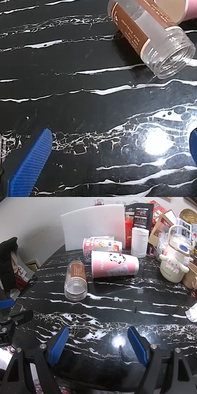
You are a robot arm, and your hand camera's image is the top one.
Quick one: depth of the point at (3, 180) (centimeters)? Seen from the camera, the point at (3, 180) lies at a depth of 7.4 centimeters.
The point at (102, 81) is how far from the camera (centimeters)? The estimated depth of the point at (102, 81) from the camera is 24.9 centimeters.
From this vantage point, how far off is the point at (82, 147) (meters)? The point at (82, 147) is at a depth of 0.217 meters.
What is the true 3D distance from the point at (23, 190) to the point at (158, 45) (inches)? The segment joining the point at (23, 190) and the point at (158, 45) has a length of 7.2 inches.
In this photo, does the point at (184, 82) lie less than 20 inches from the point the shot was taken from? Yes
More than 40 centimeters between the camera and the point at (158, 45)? No
